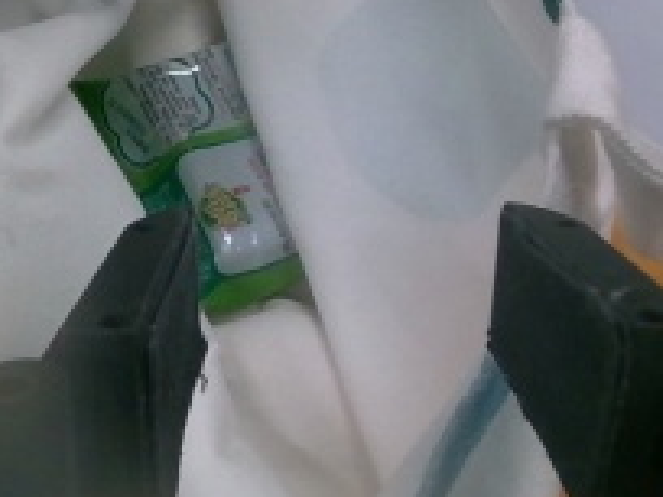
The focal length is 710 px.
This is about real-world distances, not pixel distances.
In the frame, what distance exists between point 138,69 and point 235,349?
0.12 meters

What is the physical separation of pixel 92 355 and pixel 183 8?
23.9 cm

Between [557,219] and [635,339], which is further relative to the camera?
[557,219]

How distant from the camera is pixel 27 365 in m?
0.07

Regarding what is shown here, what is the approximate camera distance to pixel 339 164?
21.7 centimetres

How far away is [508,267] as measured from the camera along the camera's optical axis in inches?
3.84

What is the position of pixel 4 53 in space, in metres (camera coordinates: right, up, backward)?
(-0.087, 0.052, -0.181)

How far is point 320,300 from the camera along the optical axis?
20.7 centimetres

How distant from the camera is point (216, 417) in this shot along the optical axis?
183 millimetres

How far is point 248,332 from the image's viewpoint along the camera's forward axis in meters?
0.20

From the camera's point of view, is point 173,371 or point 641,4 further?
point 641,4

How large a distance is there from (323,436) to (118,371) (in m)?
0.13

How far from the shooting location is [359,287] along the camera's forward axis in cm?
20.1

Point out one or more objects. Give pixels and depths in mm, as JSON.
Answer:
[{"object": "green packet", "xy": [219, 173], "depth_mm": 231}]

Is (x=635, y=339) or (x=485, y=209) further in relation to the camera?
(x=485, y=209)

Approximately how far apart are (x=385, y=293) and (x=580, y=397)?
0.12m

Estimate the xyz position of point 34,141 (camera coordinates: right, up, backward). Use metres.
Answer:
(-0.077, 0.028, -0.176)

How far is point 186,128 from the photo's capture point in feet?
0.79
